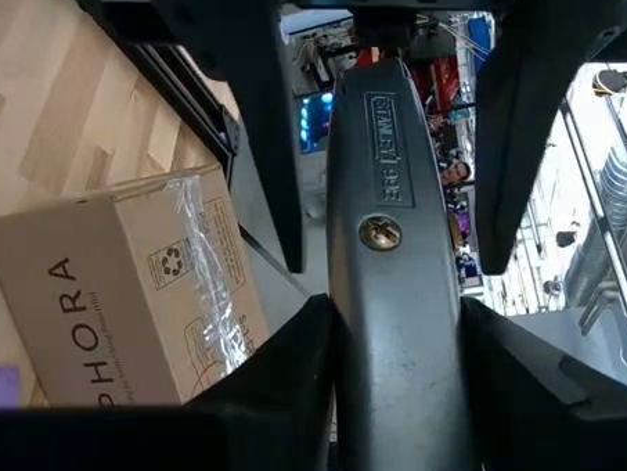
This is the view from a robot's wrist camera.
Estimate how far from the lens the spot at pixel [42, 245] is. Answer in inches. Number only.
13.8

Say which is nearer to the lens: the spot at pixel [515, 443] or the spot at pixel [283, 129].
spot at pixel [515, 443]

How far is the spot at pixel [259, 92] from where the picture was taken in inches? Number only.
4.7

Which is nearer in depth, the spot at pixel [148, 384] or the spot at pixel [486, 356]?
spot at pixel [486, 356]

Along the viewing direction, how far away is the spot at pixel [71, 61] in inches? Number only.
18.9

